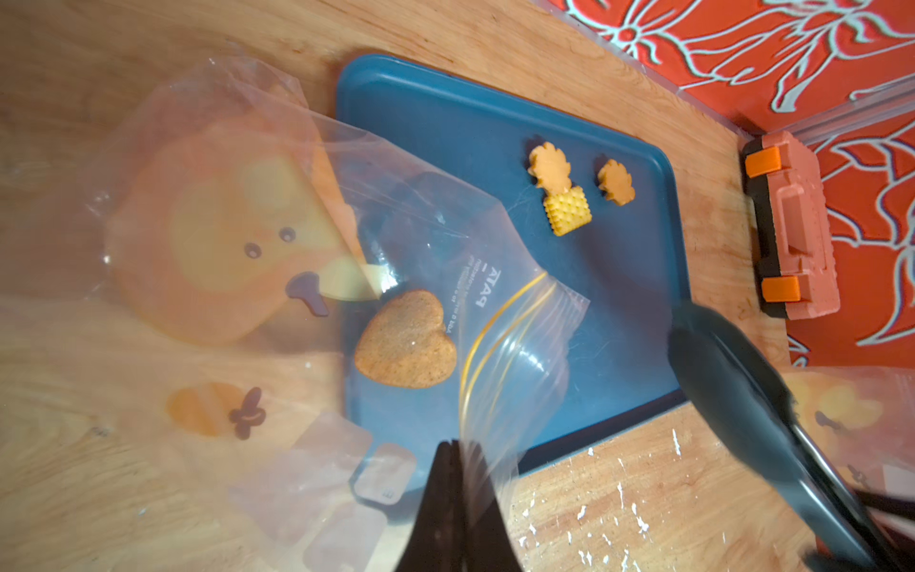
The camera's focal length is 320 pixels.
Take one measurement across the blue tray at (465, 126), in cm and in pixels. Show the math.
True size ≈ 33.0 cm
Edge pixels: (473, 83), (648, 418)
Apparent size = √((648 - 473)² + (418 - 83)²) = 378 px
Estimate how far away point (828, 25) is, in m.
0.388
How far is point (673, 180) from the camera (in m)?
0.384
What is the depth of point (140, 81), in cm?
15.5
